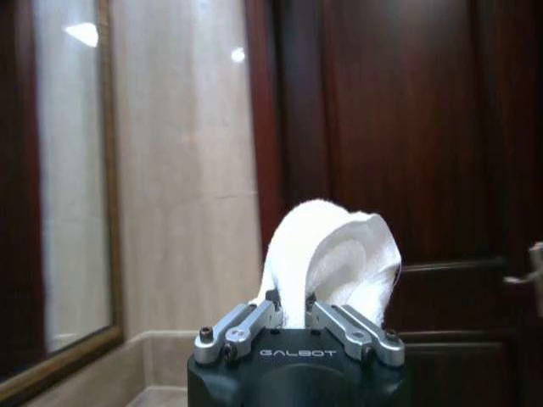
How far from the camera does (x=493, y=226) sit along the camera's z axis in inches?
28.44

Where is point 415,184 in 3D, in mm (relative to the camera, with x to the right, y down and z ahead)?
(393, -46, 769)

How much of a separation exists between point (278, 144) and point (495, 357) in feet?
2.327

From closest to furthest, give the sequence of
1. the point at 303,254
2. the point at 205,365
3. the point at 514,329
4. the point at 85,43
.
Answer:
the point at 205,365
the point at 303,254
the point at 514,329
the point at 85,43

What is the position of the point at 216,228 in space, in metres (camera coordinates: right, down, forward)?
(-0.172, 0.049, 0.821)

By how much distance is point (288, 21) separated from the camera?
0.868 meters

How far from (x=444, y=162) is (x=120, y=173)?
895 mm

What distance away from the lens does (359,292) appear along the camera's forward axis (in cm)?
21.4

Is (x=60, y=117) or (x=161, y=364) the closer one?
(x=161, y=364)

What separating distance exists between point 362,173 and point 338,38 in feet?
1.029

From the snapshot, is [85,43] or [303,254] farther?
[85,43]

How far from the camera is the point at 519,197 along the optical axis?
2.319 ft

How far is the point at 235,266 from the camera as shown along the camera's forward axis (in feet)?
2.624

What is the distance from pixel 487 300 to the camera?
0.724m

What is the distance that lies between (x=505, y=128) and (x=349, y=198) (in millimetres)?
414

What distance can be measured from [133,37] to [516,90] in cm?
113.1

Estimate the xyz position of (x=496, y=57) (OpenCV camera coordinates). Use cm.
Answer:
(58.2, -29.3, 72.1)

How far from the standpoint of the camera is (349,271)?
217 millimetres

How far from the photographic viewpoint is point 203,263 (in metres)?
0.826

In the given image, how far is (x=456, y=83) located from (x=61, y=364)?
1.077m

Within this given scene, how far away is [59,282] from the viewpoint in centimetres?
94.5

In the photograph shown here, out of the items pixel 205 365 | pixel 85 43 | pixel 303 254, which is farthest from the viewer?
pixel 85 43
